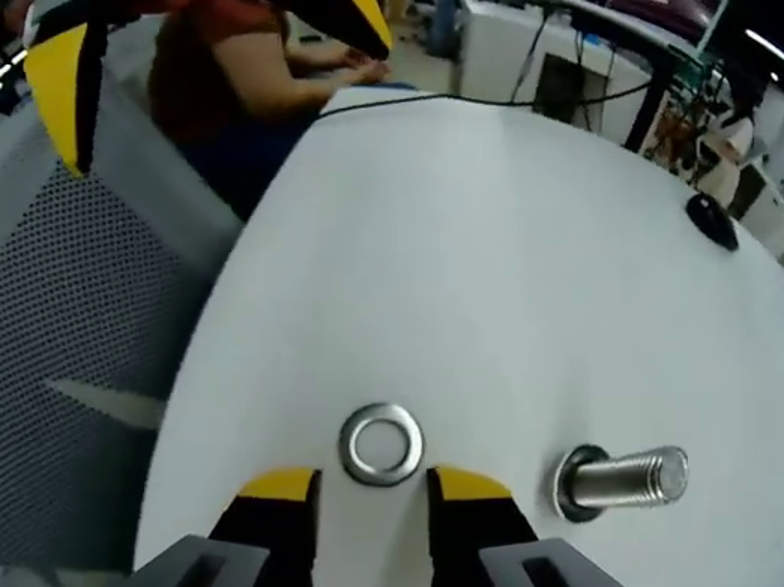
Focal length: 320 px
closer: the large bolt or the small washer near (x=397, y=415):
the large bolt
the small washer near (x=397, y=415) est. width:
1.4 in
